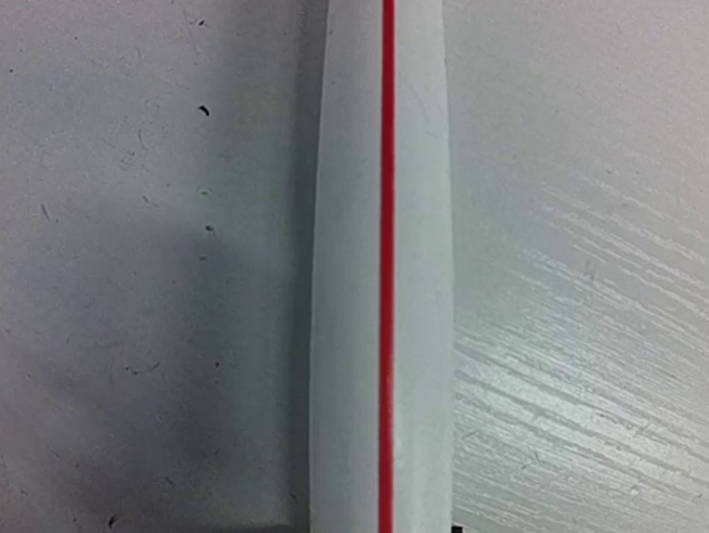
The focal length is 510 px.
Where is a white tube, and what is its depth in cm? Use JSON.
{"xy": [380, 530], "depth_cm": 7.3}
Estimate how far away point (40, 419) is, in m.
0.096
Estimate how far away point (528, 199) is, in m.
0.106
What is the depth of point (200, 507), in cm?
9.5
